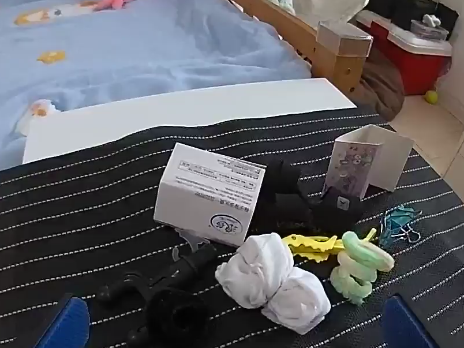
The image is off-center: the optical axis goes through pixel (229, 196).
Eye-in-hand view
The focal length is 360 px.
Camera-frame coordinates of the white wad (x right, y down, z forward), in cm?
(2.2, 5.0, 19.9)
